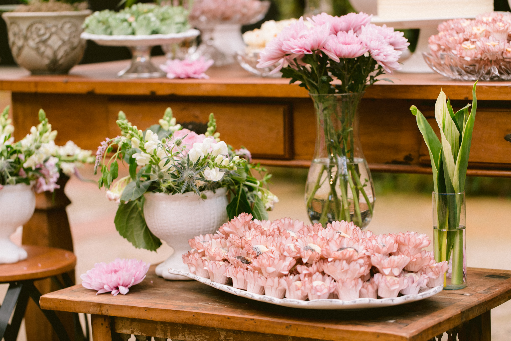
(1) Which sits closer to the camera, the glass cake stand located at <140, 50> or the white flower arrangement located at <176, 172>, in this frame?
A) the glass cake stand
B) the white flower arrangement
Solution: B) the white flower arrangement
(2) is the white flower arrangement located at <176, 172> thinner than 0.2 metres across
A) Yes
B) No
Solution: B) No
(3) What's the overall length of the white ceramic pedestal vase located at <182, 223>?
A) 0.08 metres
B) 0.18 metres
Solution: B) 0.18 metres
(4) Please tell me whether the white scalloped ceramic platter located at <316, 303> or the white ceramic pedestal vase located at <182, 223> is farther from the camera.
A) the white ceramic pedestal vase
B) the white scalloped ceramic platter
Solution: A) the white ceramic pedestal vase
